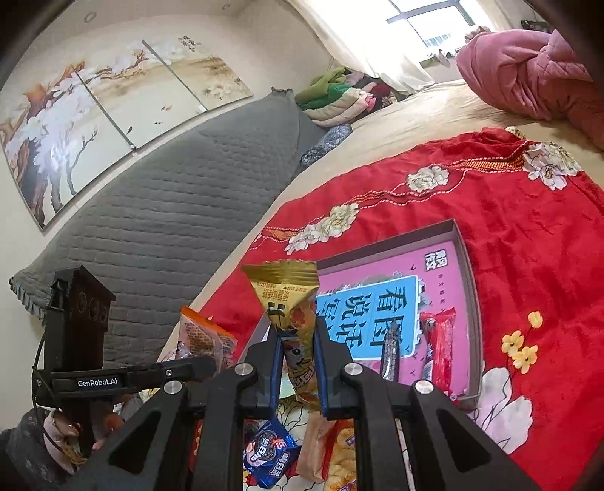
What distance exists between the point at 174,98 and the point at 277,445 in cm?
167.2

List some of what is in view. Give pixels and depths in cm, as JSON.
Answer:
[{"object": "grey headboard", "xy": [170, 212], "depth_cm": 77.1}, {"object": "yellow snack packet", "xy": [291, 302], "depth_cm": 9.8}]

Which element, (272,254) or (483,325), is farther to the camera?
(272,254)

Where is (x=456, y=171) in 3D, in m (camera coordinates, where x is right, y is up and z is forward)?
(0.295, 0.174, 0.336)

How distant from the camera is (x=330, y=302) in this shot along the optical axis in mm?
340

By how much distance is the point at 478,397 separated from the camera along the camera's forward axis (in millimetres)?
106

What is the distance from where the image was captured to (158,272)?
27.15 inches

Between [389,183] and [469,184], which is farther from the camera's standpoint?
[389,183]

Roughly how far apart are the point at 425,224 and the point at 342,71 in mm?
1988

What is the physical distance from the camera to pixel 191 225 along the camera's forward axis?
0.815m

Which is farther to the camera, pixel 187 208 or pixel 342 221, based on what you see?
pixel 187 208

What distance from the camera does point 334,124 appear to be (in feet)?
5.305

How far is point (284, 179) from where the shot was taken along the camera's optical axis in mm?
1206

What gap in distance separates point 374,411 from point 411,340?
0.182 meters

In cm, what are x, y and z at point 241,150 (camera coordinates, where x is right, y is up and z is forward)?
(-30.1, 59.2, 107.8)

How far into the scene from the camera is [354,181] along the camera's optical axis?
59.8 centimetres

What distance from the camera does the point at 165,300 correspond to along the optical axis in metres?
0.682

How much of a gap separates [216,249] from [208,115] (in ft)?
3.327
